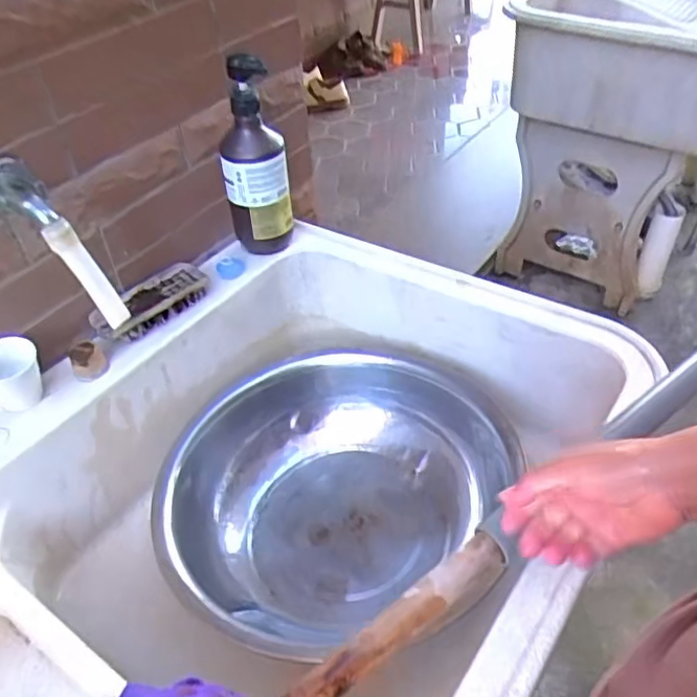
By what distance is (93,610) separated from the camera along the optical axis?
2.402 feet

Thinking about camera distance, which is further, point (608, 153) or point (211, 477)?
point (608, 153)

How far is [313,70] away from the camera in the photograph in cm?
254.6

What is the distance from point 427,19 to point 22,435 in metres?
2.48

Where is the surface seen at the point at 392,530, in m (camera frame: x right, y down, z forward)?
(0.056, 0.229, 0.797)

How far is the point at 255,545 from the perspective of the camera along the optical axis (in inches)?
30.70

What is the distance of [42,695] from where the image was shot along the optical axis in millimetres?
576

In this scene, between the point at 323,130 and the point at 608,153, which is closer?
the point at 608,153

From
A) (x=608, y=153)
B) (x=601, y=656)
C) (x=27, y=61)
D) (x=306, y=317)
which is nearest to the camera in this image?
(x=27, y=61)

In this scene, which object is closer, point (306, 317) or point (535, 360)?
point (535, 360)

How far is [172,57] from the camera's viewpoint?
69.2 centimetres

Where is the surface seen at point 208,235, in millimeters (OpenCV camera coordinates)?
(-195, -157, 882)

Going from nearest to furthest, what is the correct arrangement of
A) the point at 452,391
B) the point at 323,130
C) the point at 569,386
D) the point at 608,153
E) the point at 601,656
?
the point at 569,386, the point at 452,391, the point at 601,656, the point at 608,153, the point at 323,130

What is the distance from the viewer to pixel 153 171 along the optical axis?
740 millimetres

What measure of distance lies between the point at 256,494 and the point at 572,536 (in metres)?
0.47

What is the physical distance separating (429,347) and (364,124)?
6.238 feet

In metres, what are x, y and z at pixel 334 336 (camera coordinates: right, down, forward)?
(-0.021, -0.018, 0.958)

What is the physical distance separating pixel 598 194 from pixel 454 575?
1.43 m

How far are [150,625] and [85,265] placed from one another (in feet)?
1.45

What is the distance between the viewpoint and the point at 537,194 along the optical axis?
1.69 metres

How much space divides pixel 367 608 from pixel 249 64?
62.9cm

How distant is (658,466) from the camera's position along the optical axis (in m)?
0.41

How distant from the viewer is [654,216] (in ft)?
5.22
